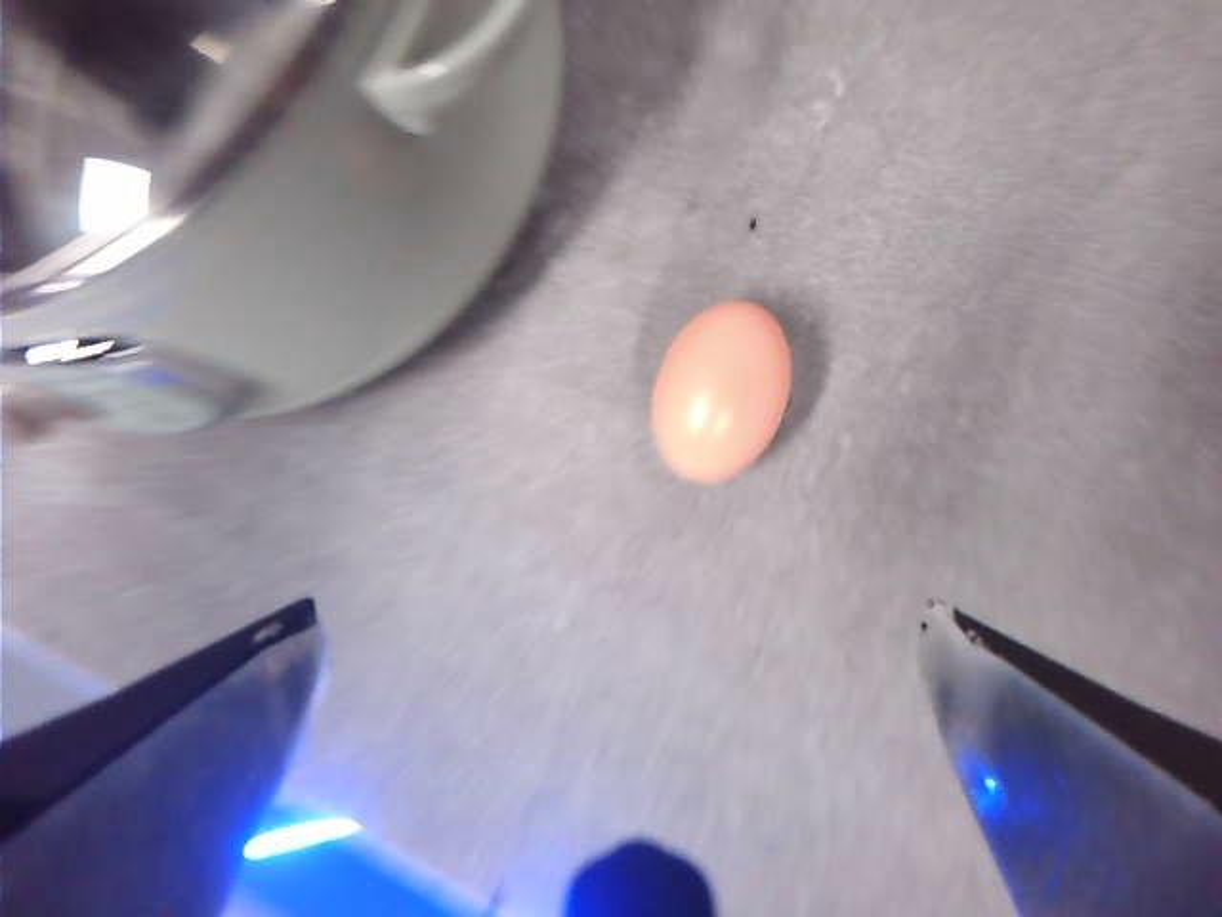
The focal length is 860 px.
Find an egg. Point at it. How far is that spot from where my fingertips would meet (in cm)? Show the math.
Where the fingertips would meet: at (625, 622), depth ≈ 13.4 cm
Egg: at (724, 392), depth ≈ 26.8 cm
Forward = object depth - fingertip depth = 26.8 - 13.4 = 13.4 cm
Right of the fingertips ≈ 3.1 cm
Down from the fingertips ≈ -4.6 cm
Straight-line distance = √(forward² + right² + down²) = √(13.4² + 3.1² + (-4.6)²) = 14.5 cm
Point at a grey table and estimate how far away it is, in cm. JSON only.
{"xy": [993, 268], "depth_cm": 28.8}
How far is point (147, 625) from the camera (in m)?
0.350
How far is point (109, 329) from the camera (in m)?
0.231
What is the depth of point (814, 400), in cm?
29.7
